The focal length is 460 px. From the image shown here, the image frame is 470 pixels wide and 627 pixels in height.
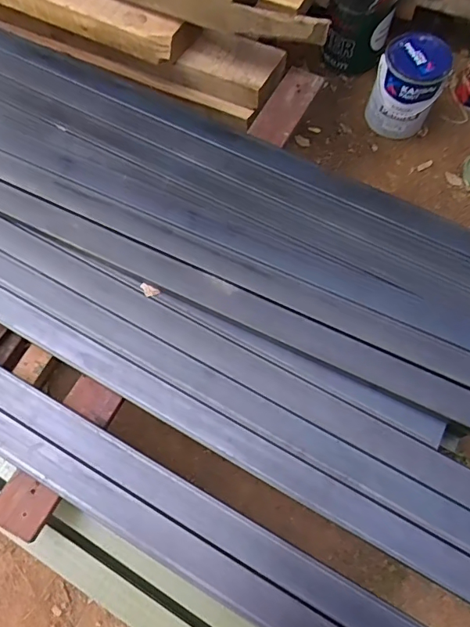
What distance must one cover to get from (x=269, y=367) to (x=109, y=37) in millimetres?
919

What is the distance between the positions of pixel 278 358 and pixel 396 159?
2.560 ft

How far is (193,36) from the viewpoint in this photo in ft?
3.772

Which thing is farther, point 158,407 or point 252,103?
point 252,103

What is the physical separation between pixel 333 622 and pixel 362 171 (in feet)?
3.455

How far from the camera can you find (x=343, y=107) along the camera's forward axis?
1.364 metres

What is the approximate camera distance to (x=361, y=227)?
892 mm

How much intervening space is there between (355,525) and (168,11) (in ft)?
3.847

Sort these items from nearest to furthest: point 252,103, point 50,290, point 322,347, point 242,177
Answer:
point 322,347, point 50,290, point 242,177, point 252,103

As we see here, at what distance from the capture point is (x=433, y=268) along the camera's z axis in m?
0.857

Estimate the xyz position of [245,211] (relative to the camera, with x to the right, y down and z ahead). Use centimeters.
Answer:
(2.0, -19.6, 89.3)

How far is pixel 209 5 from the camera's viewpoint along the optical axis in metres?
1.029

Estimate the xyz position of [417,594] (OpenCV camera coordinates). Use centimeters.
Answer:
(36.0, 55.5, 91.3)

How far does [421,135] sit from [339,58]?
33.3 centimetres

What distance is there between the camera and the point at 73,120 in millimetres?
1011

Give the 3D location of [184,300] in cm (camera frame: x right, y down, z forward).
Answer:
(-9.2, -2.4, 83.7)

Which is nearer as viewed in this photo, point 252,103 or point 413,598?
point 413,598

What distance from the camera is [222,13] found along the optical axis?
1.027m

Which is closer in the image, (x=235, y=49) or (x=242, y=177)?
(x=242, y=177)

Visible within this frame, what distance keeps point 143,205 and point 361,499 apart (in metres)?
0.644

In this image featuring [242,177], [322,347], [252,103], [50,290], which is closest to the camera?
[322,347]

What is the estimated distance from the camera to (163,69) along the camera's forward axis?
1168 millimetres

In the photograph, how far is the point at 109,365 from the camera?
808mm
